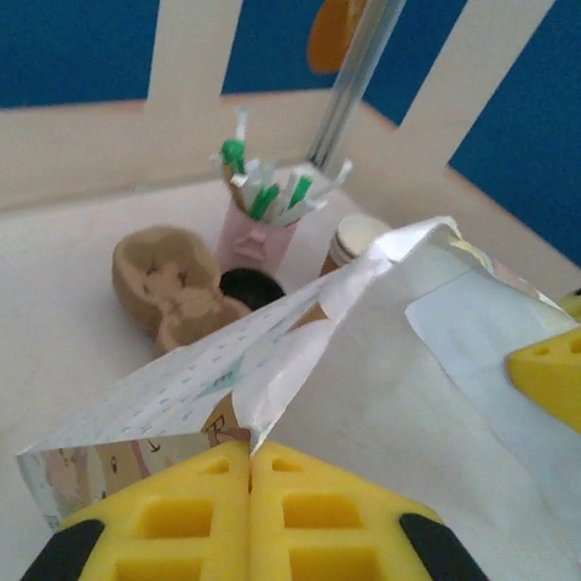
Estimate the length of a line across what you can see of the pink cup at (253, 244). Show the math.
Physical size: about 8.3 cm
Endpoints: (221, 233), (283, 255)
Apparent size = sqrt((283 - 221)^2 + (255 - 233)^2) = 66 px
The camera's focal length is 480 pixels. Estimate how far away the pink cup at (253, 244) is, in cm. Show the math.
Distance = focal length * physical size / apparent size = 480 * 8.3 / 66 = 60.4 cm
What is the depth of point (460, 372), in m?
0.185
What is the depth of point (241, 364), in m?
0.119
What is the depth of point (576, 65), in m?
0.611
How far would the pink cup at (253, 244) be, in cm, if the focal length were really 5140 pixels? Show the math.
Distance = focal length * physical size / apparent size = 5140 * 8.3 / 66 = 646.4 cm
